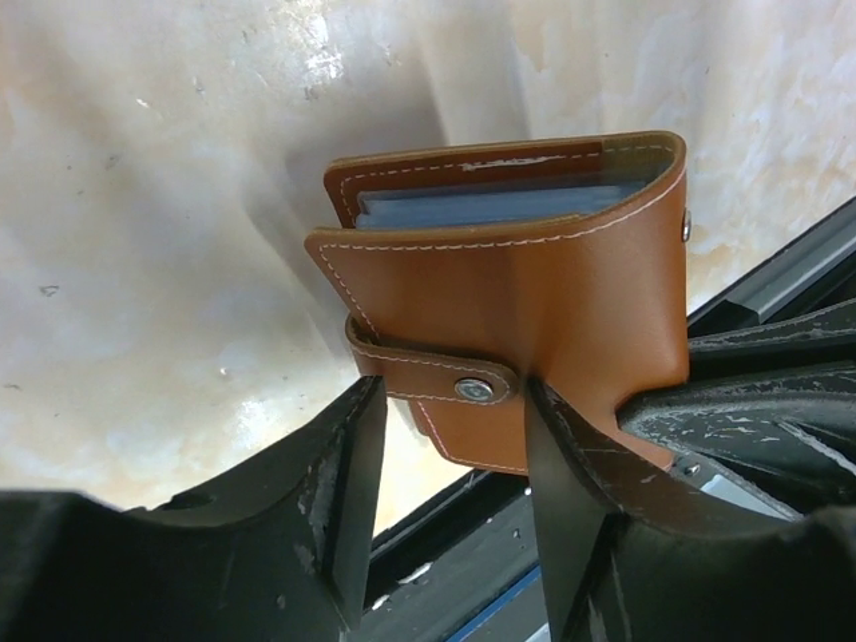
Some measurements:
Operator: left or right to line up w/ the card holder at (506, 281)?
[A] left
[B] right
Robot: B
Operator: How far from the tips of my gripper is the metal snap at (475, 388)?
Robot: 13 mm
